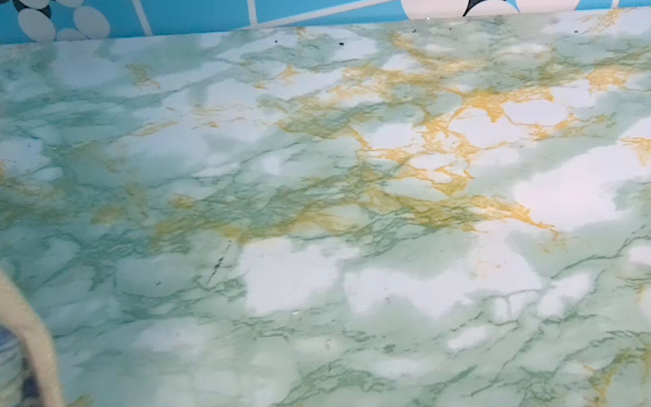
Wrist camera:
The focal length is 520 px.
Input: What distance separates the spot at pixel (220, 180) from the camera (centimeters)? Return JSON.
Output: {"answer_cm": 29.2}
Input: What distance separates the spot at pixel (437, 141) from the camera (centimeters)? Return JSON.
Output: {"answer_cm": 28.9}
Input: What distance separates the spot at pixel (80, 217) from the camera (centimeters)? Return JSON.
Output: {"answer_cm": 28.9}
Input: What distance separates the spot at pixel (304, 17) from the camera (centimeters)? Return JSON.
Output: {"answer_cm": 44.4}
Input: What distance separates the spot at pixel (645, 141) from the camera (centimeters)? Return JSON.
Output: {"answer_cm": 26.2}
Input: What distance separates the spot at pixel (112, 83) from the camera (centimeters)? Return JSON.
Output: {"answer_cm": 37.7}
